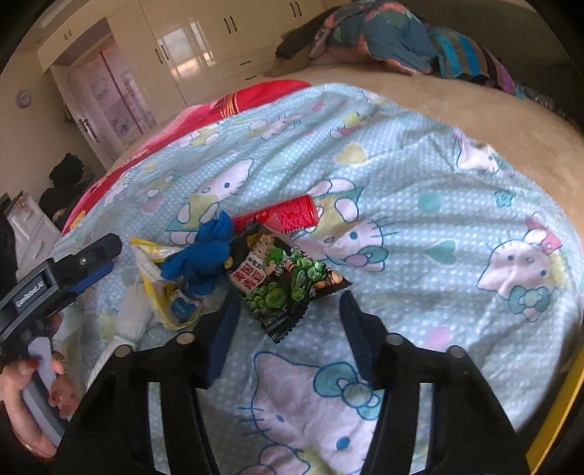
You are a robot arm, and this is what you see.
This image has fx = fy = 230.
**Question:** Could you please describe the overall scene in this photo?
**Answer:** A black gripper reaches over a light blue patterned cloth with a small pile of items on it, including a dark green and black packet, a red object, and crumpled blue and yellow items. Beyond the cloth are a beige surface, some bundled fabric and pale cabinets. A hand is partly visible at the lower left.

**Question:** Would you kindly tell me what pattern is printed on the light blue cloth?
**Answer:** It is printed with white cartoon animals, along with small hearts and dots.

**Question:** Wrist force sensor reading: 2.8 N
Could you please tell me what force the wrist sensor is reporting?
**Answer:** The wrist sensor is reporting a force of 2.8 N.

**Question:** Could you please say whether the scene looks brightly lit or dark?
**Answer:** Fairly bright, even indoor light

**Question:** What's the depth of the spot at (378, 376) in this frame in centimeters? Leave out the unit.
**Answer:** 6.1

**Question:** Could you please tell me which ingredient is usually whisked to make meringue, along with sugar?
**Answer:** Egg whites

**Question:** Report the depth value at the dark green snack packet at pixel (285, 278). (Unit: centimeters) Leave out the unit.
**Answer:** 13.2

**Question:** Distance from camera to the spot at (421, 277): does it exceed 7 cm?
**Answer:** yes

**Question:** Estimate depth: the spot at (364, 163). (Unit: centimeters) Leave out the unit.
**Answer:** 20.9

